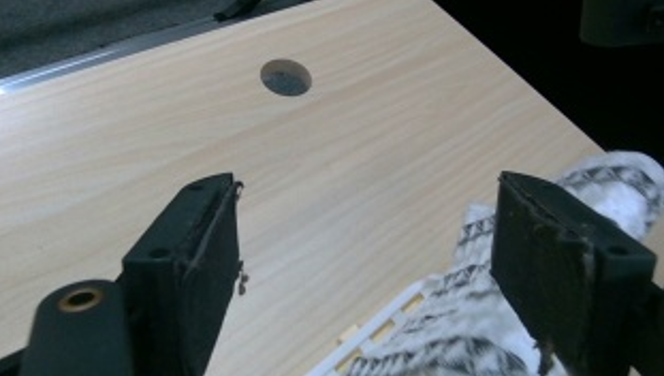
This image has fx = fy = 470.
does point (310, 338) exceed 20 cm in distance from the camera
Options: No | Yes
Yes
please estimate depth for point (220, 127)
Options: 98.4 cm | 38.6 cm | 61.6 cm | 157.2 cm
38.6 cm
So how far away from us is point (453, 58) in this picture?
Options: 80.3 cm | 50.9 cm
50.9 cm
Find which of point (554, 159) and point (259, 165) lies farther from the camera.
Options: point (554, 159) | point (259, 165)
point (554, 159)
How much deeper does point (150, 3) sit in the image than point (274, 56)?
Options: 90.1 cm | 171.0 cm | 47.4 cm
90.1 cm
What distance separates point (150, 3) from point (310, 338)?
Options: 226.6 cm | 132.9 cm
132.9 cm
